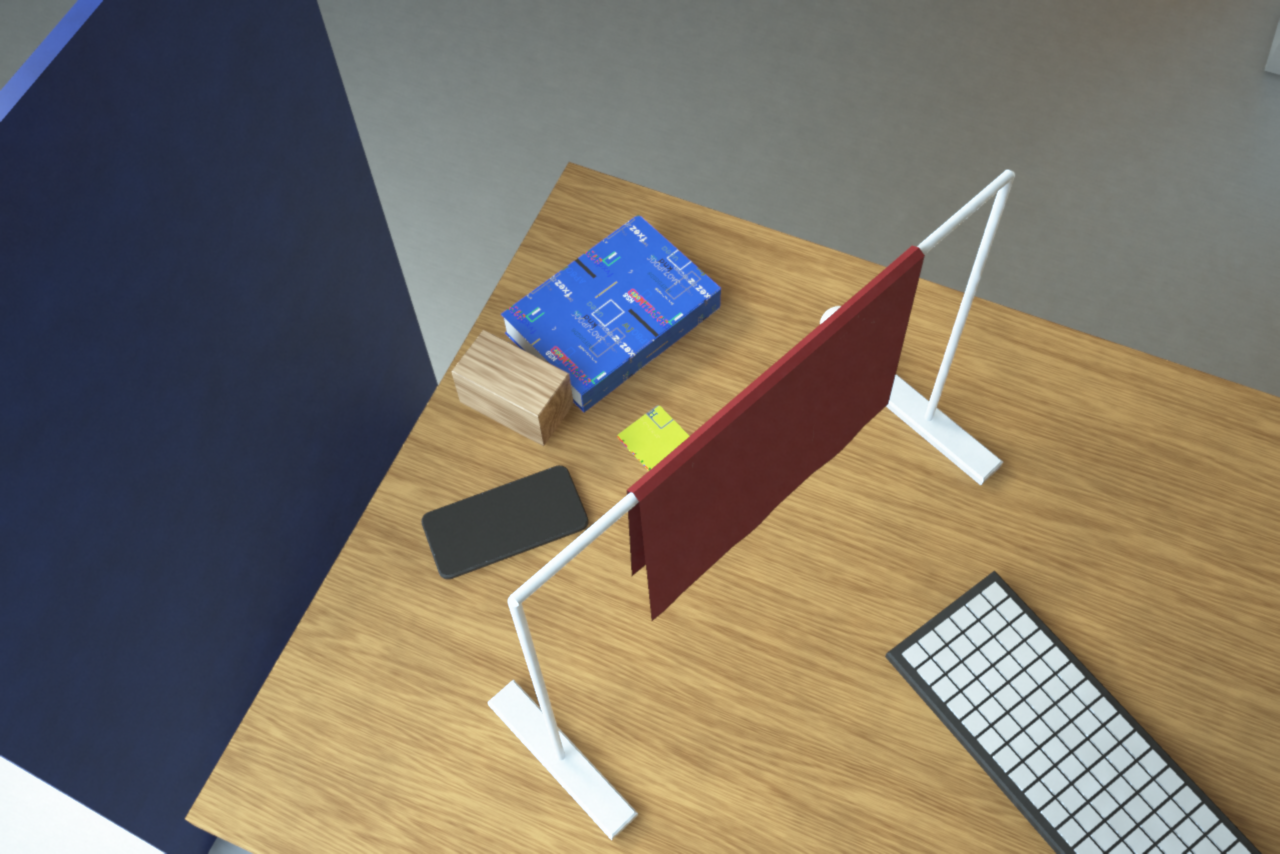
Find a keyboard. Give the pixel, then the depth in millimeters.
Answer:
(1055,733), 1153 millimeters

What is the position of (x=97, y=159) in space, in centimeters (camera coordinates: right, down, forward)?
(-48.3, -23.8, 120.4)

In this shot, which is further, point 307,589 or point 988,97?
point 988,97

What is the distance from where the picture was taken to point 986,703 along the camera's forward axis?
1164 millimetres

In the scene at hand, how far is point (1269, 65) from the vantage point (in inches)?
101.98

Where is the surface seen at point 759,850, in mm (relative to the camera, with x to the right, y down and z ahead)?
(100, 353, 1127)

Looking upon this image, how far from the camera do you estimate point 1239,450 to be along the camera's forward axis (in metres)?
1.291

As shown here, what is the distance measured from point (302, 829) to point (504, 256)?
145.8 cm

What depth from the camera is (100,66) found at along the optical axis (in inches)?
45.87

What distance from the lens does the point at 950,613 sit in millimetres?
1207

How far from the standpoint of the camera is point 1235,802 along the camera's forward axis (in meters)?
1.135

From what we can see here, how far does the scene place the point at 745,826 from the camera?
3.729 feet

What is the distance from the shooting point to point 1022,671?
117.9 centimetres

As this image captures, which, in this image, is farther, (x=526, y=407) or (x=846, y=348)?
(x=526, y=407)

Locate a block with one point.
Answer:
(513, 387)

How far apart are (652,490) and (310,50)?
0.836 meters

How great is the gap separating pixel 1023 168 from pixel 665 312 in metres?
1.407

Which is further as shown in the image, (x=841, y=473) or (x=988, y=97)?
(x=988, y=97)

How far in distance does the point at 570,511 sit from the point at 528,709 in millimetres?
194
